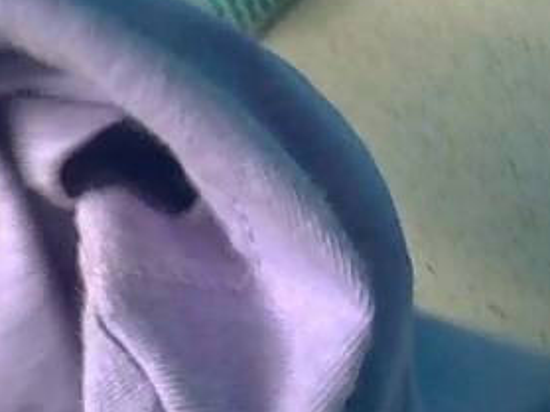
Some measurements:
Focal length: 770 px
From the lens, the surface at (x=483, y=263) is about 0.386 m away.
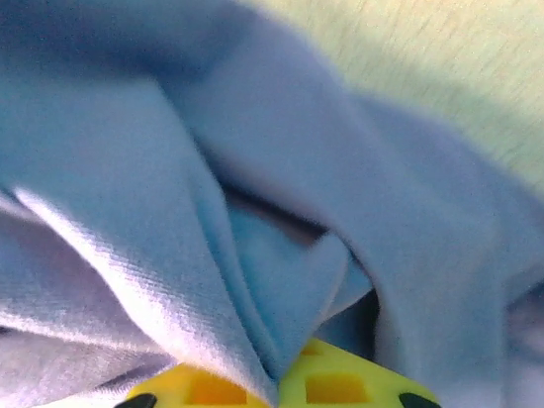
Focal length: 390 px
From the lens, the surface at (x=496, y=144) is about 0.275 m away.
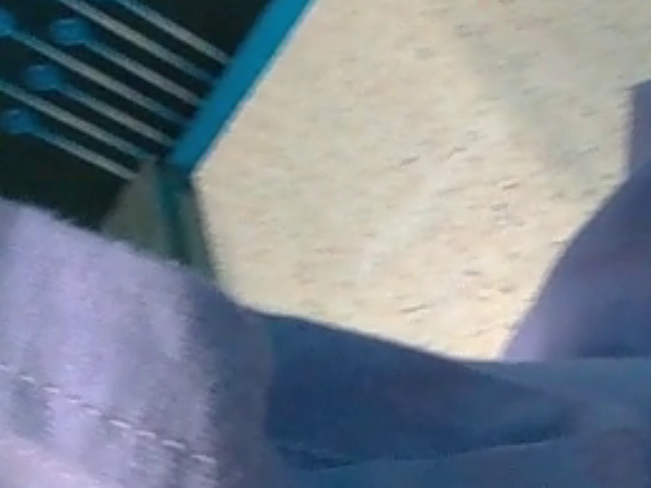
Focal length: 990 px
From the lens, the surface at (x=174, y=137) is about 0.730 m away.
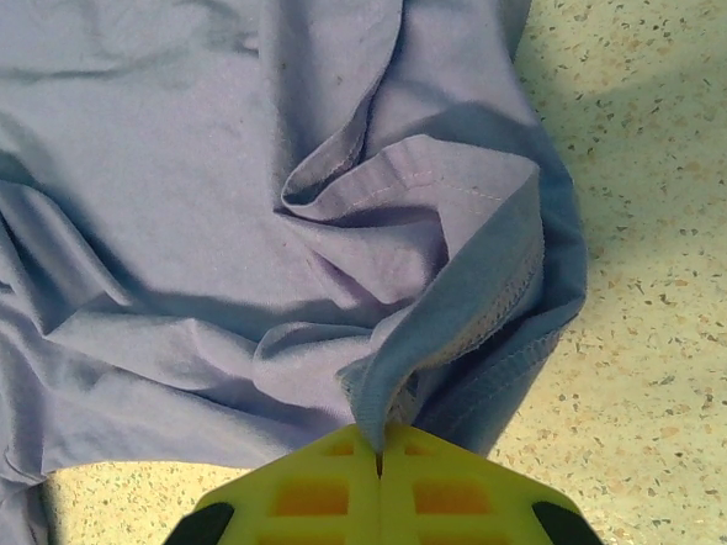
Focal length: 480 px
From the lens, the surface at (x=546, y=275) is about 0.164 m away.
